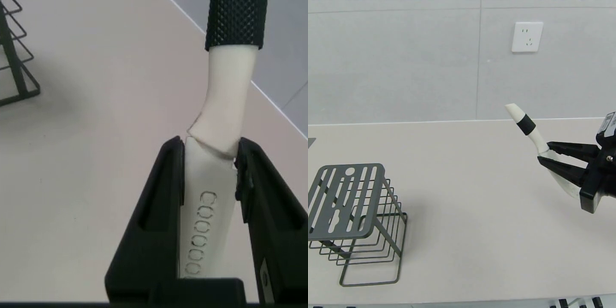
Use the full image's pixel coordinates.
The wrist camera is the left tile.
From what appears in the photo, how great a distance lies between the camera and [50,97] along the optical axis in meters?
0.43

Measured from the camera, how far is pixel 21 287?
30.2 cm

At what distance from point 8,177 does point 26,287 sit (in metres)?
0.13

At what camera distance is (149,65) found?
519 mm

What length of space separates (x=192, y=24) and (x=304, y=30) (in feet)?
0.85

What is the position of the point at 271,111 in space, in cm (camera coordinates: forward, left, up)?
(56.0, -24.6, 8.9)

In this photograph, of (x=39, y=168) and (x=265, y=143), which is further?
(x=265, y=143)

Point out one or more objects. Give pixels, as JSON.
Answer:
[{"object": "utensil", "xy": [227, 94]}]

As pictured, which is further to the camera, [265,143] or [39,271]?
[265,143]

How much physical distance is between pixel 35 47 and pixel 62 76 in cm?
7.3

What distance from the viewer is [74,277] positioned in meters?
0.32

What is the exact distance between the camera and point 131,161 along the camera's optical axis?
1.339 ft

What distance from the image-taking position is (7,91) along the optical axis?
42.1 centimetres

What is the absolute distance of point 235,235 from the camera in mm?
388

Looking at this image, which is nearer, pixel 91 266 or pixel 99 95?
pixel 91 266

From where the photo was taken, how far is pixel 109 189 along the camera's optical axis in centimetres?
37.8

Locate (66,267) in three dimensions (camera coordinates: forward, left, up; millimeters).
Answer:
(321, 95, -124)

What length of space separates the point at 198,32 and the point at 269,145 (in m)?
0.30
